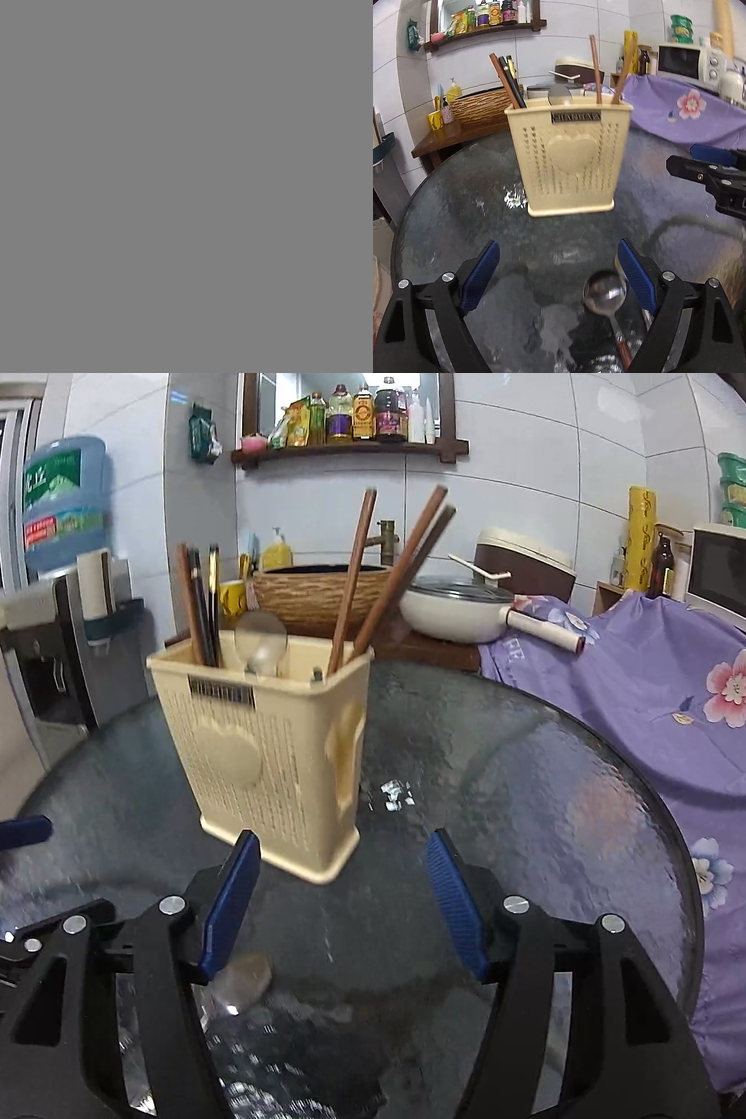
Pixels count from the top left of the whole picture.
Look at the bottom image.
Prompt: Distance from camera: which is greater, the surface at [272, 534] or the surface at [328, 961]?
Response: The surface at [272, 534]

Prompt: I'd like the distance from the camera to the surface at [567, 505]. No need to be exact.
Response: 84 cm

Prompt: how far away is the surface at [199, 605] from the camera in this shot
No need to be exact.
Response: 23 cm

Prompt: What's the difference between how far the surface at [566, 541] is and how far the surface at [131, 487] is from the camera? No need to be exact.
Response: 31 cm

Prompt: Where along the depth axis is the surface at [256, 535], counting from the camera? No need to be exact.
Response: 104 cm

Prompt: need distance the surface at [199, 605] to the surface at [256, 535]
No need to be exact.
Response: 106 cm

